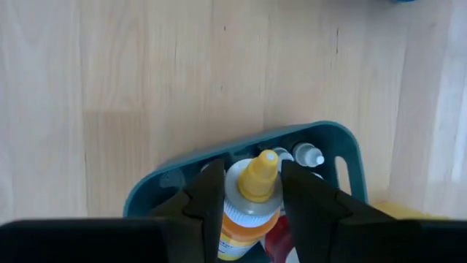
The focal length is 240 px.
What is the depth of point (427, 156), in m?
0.248
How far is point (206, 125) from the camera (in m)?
0.196
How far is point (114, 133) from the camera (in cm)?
18.2
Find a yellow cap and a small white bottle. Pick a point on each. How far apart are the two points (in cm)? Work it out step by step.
Yellow cap: at (260, 175), depth ≈ 9.2 cm
Small white bottle: at (306, 154), depth ≈ 17.3 cm
Difference in the image plane ≈ 4.3 cm
Depth difference = 17.3 - 9.2 = 8.1 cm
Total distance = sqrt(difference in the image plane^2 + depth difference^2) = sqrt(4.3^2 + 8.1^2) = 9.2 cm
